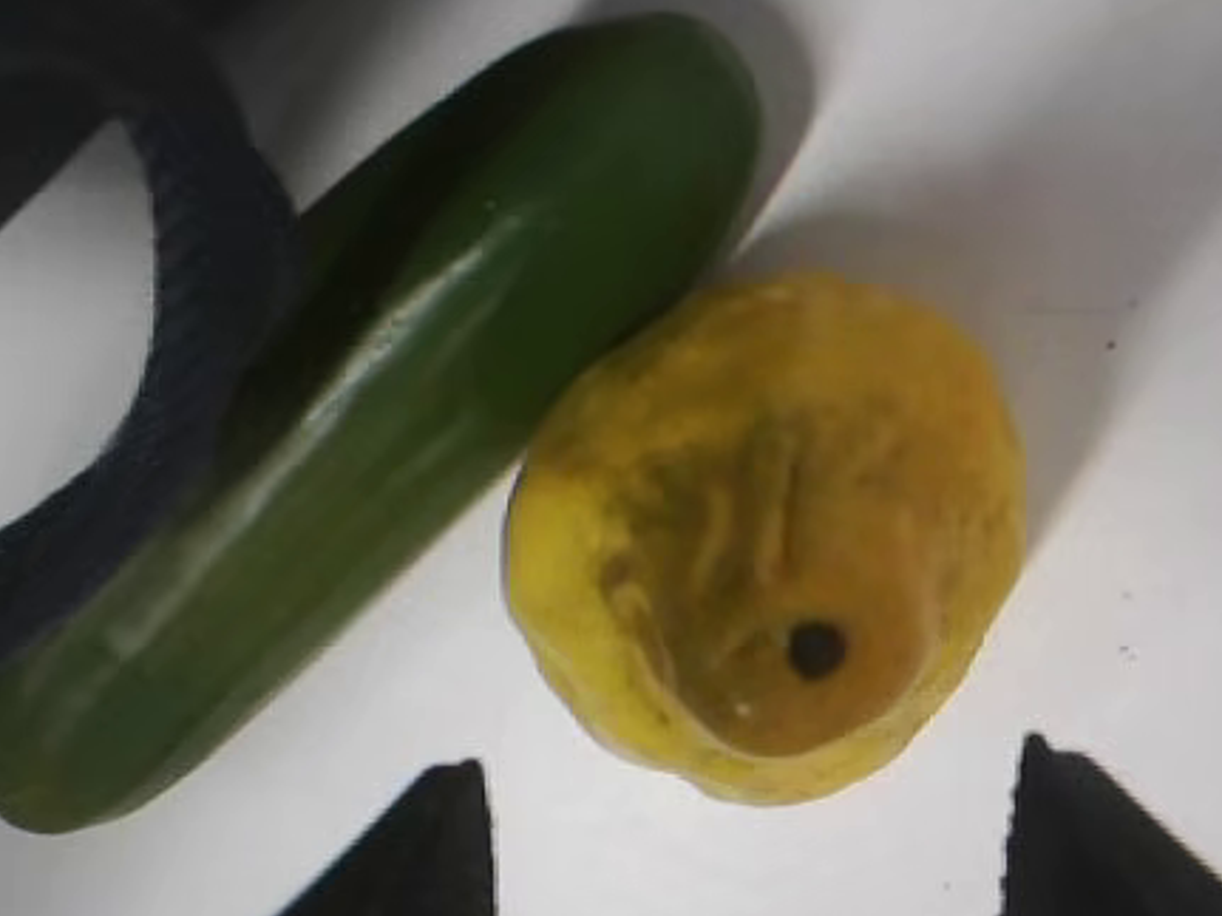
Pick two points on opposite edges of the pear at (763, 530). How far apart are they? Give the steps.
Actual size ≈ 7.2 cm
Edges: (647, 765), (884, 290)
Size in pixels = √((884 − 647)² + (765 − 290)²) = 531 px
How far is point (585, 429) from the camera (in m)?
0.18
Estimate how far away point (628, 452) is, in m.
0.17
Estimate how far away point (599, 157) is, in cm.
18.4
